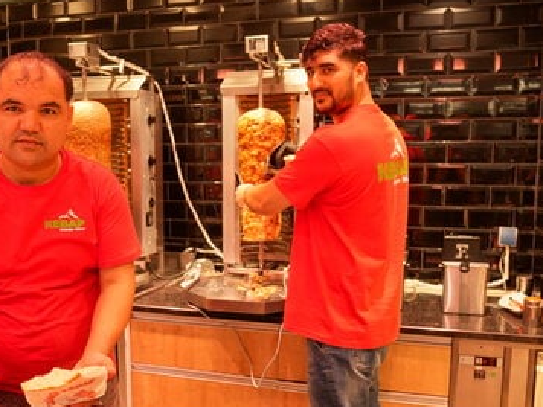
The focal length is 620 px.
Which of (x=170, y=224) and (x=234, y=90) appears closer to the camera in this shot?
(x=234, y=90)

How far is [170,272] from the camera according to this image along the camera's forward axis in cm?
347

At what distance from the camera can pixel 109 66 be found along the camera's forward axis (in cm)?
352

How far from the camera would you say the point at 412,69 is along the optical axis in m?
3.25

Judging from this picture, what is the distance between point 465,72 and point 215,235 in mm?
1569

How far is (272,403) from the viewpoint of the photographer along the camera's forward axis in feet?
8.79

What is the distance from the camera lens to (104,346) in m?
1.60

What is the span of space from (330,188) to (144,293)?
4.06 ft

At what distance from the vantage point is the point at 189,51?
352 cm

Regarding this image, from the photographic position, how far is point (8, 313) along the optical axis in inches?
65.2

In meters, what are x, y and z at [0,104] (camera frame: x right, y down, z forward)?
(-0.70, -0.26, 1.59)

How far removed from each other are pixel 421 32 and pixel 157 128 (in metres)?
1.45

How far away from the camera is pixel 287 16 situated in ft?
11.1

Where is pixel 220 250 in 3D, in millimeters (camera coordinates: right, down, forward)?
(-291, 268, 3477)

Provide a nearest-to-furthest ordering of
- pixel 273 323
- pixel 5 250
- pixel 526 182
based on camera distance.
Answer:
pixel 5 250, pixel 273 323, pixel 526 182

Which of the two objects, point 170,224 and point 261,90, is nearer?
point 261,90

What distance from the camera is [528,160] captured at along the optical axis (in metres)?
3.13

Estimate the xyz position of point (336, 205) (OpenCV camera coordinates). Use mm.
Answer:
(220, 8, 2163)

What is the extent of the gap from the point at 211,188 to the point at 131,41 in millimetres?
968

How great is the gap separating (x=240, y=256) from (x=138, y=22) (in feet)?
5.16

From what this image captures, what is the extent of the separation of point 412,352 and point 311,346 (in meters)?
0.50

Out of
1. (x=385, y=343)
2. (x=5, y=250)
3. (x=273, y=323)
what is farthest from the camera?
(x=273, y=323)
